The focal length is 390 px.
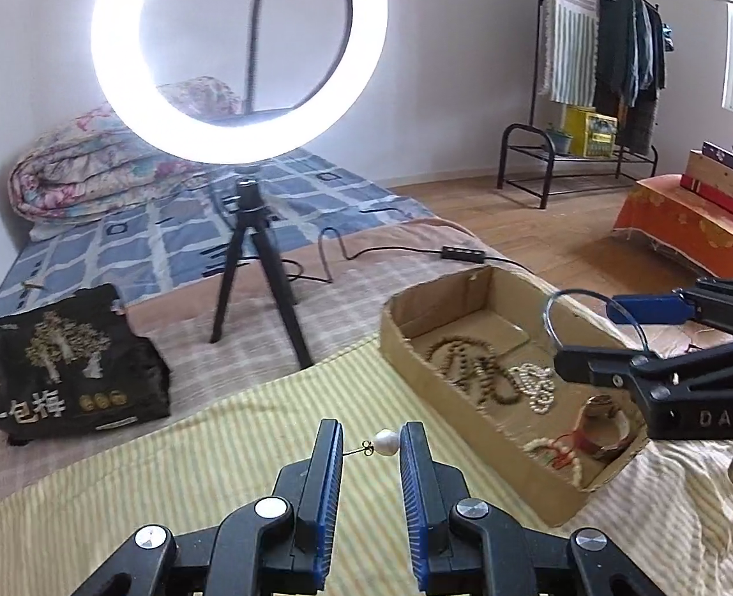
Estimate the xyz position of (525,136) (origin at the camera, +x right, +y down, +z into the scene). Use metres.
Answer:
(0.884, -0.922, 1.955)

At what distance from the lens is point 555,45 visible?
1.465m

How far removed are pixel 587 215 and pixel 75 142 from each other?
2101 millimetres

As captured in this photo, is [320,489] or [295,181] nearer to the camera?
[320,489]

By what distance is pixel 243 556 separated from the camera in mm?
58

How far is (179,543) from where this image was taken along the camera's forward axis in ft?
0.206

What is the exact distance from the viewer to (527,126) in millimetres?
1674

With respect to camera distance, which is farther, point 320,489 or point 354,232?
point 354,232

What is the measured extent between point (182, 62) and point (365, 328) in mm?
1390

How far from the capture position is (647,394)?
4.42 inches

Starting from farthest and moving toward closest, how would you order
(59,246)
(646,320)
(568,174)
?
(568,174)
(59,246)
(646,320)

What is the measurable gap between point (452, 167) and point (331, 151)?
0.726 m

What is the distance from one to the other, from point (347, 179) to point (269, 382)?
0.779 metres

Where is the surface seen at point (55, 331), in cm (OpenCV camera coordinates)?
(-27.3, 2.2, 26.5)

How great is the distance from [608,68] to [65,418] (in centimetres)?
253.9

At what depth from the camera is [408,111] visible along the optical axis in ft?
5.846

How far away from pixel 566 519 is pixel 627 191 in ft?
9.119

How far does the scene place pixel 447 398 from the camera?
0.306 meters

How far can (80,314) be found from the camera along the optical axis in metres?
0.271

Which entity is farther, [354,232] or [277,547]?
[354,232]

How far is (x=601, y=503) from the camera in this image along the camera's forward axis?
0.823 feet

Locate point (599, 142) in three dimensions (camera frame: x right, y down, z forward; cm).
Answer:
(133.0, -92.6, 186.3)

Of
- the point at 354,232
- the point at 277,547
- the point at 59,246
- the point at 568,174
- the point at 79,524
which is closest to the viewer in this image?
the point at 277,547
